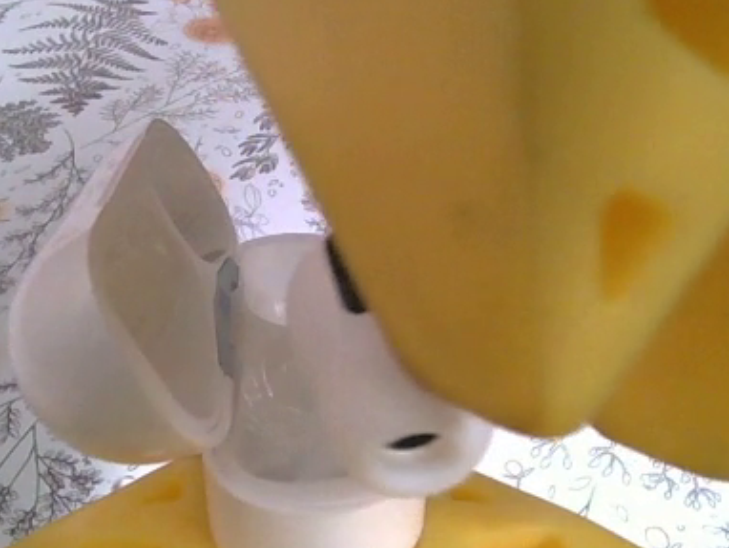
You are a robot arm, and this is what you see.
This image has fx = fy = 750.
the hinged lid at (130, 340) depth estimate: 2.2in
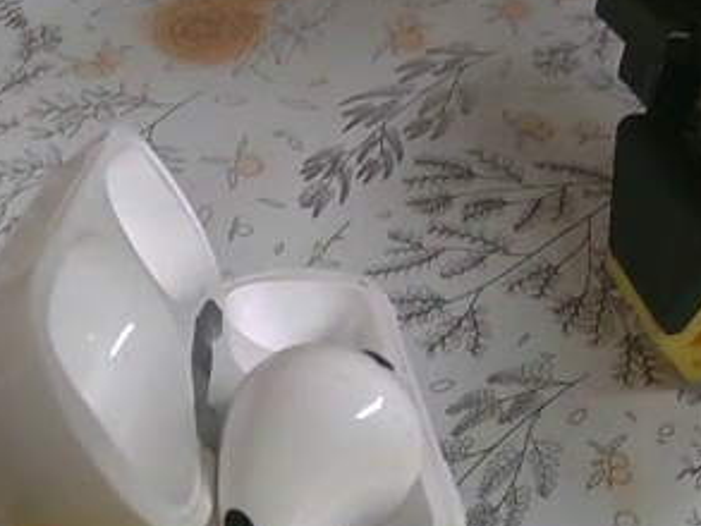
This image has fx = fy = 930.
the spot at pixel (345, 328) depth estimate: 4.0in
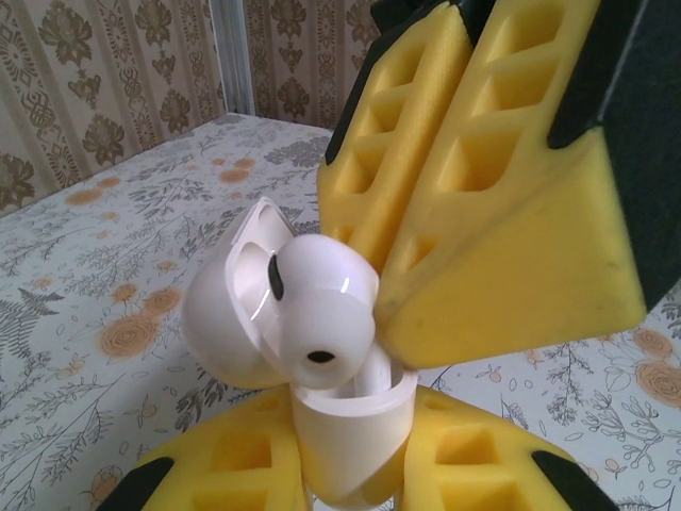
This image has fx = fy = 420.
the earbud at (320, 320) depth estimate: 2.1in
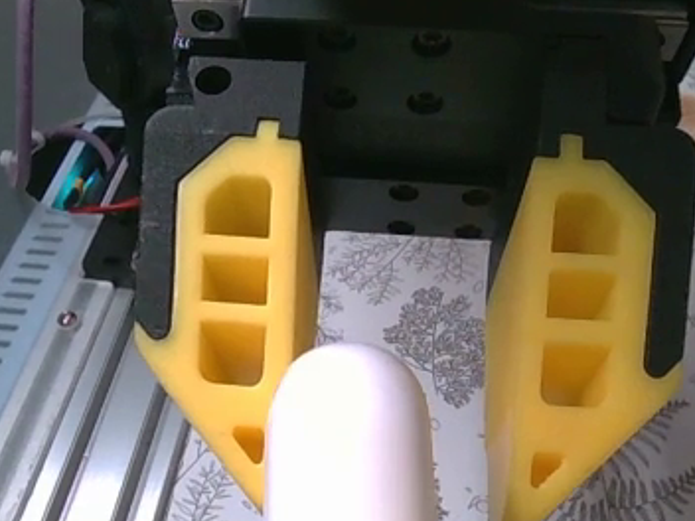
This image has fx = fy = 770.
the spot at pixel (257, 257) depth estimate: 4.8in
